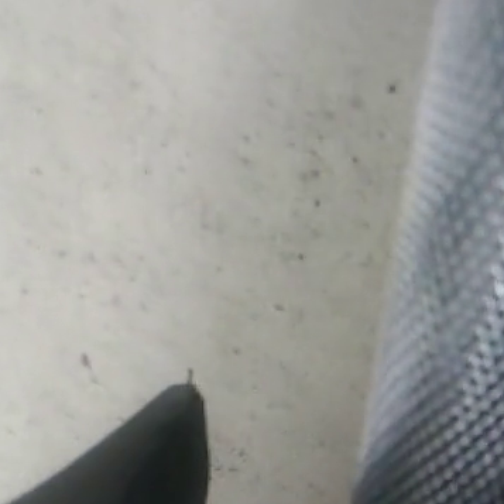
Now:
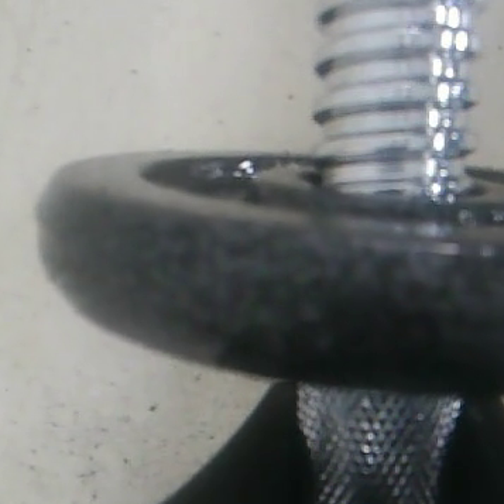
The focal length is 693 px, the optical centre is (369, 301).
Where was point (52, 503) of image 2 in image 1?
[268, 209]
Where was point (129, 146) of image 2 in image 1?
out of view
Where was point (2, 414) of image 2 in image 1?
[209, 88]
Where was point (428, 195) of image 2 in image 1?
out of view
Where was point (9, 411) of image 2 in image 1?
[218, 85]
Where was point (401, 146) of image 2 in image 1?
out of view
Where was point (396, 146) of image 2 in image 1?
out of view
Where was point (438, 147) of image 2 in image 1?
out of view
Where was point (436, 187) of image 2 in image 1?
out of view
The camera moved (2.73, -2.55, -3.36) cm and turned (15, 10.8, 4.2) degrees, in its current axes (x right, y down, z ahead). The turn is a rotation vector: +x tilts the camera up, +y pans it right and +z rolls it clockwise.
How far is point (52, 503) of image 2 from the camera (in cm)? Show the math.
Match in image 1: (268, 209)
Lens distortion: small
Without the rotation = (268, 209) rotated by (-15, -10.8, -4.2) degrees = (128, 405)
Parallax in y = 405 - 503 = -98 px
Pixels from centre = 405 - 301 = 104 px
Depth = (focal length × move down - pixels from centre × move ahead) / parallax = (693 × (-2.55) - 104 × (-3.36)) / (-98) = (-1767.15 - (-349.44)) / (-98) = -1417.71 / (-98) = 14.5 cm
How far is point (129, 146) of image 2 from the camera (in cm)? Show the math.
Match in image 1: out of view, so can't triangulate
Estimated depth ≈ 14.1 cm
